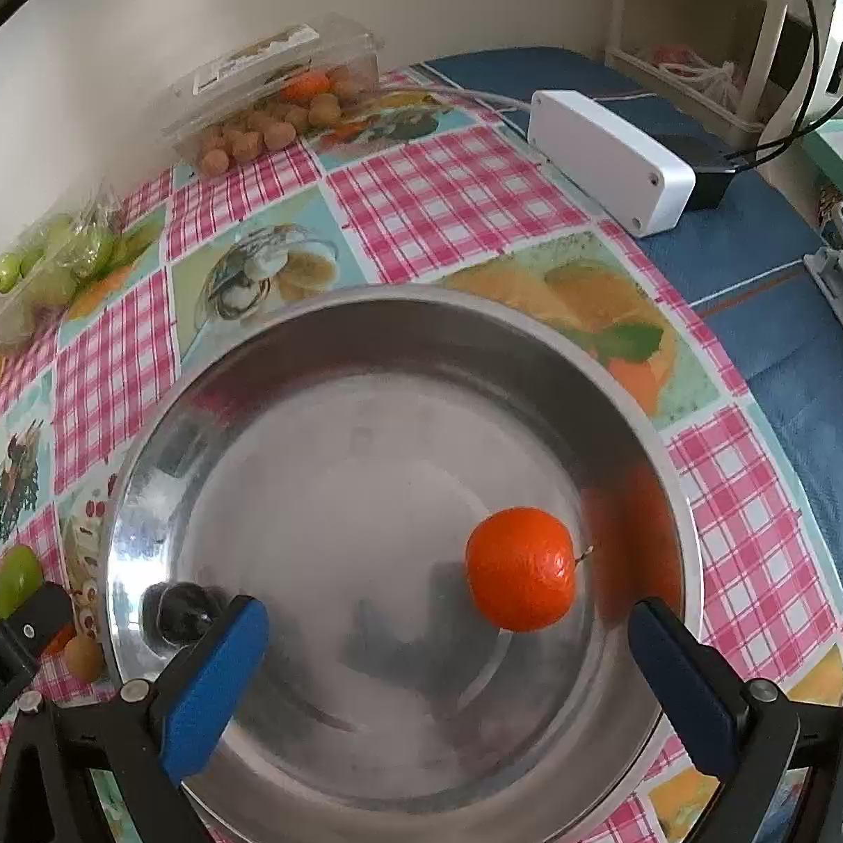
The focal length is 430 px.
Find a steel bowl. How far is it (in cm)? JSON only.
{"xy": [403, 745], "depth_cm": 14.1}
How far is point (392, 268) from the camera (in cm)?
19.8
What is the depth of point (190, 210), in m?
0.240
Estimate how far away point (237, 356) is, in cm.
15.9
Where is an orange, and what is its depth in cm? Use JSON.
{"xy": [518, 553], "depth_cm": 12.2}
